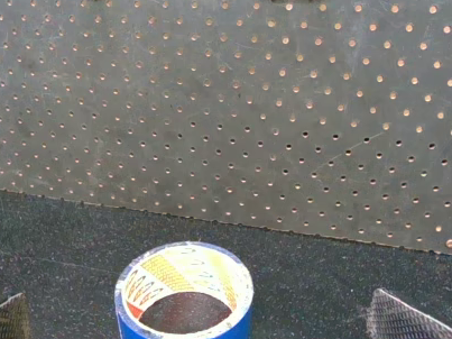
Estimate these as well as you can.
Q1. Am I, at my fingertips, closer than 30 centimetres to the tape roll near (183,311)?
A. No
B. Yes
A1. B

